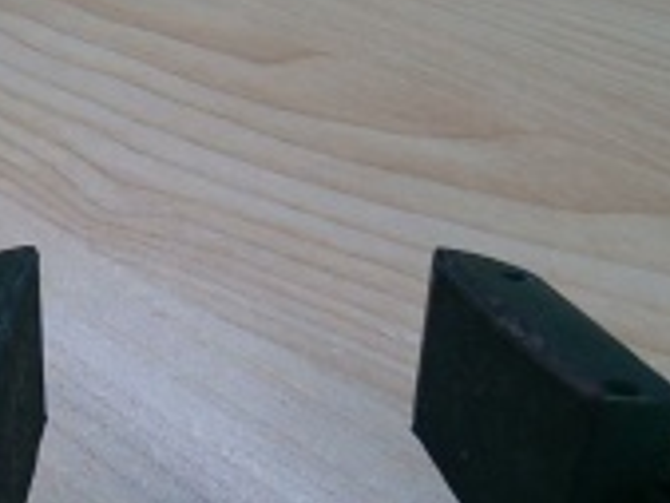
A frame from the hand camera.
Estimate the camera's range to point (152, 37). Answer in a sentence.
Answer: Its depth is about 213 mm.
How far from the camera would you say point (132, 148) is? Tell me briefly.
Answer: 184 mm or so.
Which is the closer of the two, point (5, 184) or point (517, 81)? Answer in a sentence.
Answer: It looks like point (5, 184) is nearer.
